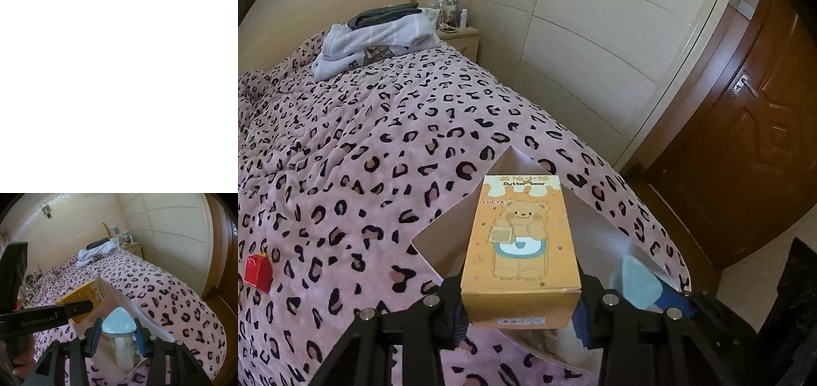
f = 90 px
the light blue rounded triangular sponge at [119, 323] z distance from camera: 10.7cm
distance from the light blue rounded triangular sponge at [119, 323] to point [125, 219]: 200.2cm
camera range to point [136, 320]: 10.8cm
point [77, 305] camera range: 11.4cm
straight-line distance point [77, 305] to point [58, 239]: 189.3cm
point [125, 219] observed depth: 134.4cm
